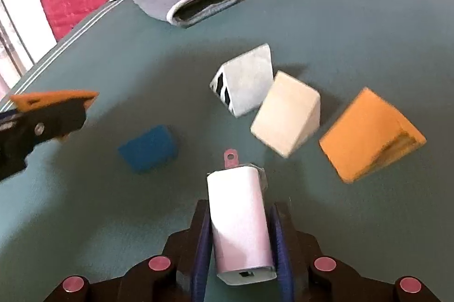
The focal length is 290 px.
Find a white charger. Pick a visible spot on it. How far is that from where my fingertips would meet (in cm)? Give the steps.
Where the fingertips would meet: pixel (242, 213), depth ≈ 12.9 cm
White charger: pixel (235, 189), depth ≈ 11.0 cm
Ahead = object depth - fingertip depth = 11.0 - 12.9 = -1.9 cm
Right of the fingertips ≈ -0.3 cm
Down from the fingertips ≈ -1.5 cm
Distance = √(ahead² + right² + down²) = √((-1.9)² + (-0.3)² + (-1.5)²) = 2.4 cm
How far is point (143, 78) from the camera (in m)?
0.231
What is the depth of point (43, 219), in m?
0.151
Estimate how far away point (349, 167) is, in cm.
13.5
